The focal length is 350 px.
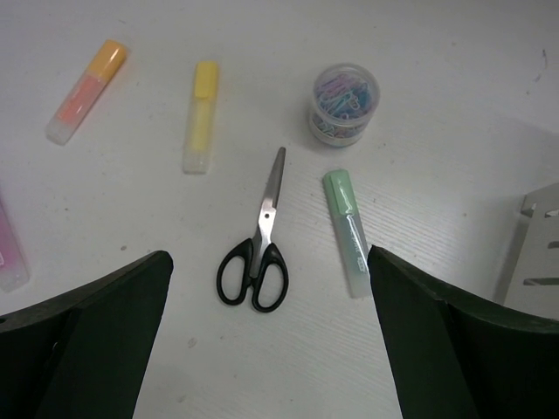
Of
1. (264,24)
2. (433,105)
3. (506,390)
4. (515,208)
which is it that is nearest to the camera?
(506,390)

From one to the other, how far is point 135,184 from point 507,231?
0.36 metres

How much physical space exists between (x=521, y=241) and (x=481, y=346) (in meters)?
0.31

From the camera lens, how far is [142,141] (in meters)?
0.34

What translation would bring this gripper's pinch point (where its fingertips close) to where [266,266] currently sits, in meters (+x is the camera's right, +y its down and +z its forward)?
(-0.008, 0.030, 0.161)

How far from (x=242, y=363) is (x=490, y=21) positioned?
0.44 metres

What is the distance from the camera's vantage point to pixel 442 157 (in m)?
0.34

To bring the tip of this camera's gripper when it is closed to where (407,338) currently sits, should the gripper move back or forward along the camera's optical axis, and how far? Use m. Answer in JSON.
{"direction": "back", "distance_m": 0.044}

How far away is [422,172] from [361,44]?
15.4 cm

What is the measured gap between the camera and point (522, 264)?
0.29 meters

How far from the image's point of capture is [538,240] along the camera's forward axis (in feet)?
0.93

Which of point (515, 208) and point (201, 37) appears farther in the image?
point (201, 37)

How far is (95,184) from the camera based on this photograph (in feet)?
1.10

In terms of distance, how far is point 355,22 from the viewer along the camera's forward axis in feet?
1.23

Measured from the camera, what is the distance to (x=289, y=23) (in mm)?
374

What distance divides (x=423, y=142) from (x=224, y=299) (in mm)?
243

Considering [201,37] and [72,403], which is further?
[201,37]

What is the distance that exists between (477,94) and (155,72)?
33.7 cm

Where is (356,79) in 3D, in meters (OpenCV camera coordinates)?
(0.066, -0.116, 0.302)

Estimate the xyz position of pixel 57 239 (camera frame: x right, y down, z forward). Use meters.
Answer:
(-0.211, 0.026, 0.323)

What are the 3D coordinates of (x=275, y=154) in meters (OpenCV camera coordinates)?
(-0.005, -0.056, 0.340)

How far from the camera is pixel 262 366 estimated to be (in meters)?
0.30

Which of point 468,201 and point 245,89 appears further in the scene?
point 245,89

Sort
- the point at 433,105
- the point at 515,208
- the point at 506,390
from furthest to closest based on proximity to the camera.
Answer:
the point at 433,105, the point at 515,208, the point at 506,390

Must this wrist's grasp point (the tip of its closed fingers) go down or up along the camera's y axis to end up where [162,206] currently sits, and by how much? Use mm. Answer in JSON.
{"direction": "up", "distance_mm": 24}

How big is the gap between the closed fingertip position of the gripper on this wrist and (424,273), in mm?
64

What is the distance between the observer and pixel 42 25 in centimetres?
37.6
